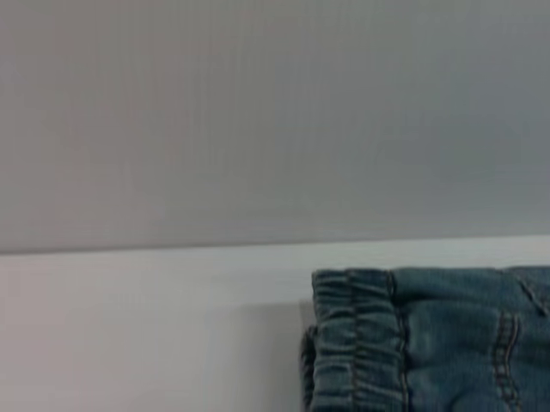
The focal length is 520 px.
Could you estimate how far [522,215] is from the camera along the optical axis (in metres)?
0.38

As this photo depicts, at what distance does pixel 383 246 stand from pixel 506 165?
9.7 centimetres

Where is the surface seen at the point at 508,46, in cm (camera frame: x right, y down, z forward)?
(13.3, -9.1, 29.6)

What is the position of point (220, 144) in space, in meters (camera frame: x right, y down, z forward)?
(-0.030, -0.039, 0.311)

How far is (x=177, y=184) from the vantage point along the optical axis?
0.33 meters

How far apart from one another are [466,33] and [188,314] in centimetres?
22.1

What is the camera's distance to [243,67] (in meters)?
0.28

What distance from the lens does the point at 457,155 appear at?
1.114 ft

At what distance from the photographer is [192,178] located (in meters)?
0.32

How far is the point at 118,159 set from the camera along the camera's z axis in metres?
0.31

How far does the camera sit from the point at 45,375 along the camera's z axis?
0.875ft

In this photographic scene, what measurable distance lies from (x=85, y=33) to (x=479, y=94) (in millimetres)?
222

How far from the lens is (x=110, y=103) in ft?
0.94

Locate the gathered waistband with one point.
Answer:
[361,344]

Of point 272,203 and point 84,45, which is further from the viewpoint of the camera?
point 272,203

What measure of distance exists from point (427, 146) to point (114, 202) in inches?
7.84
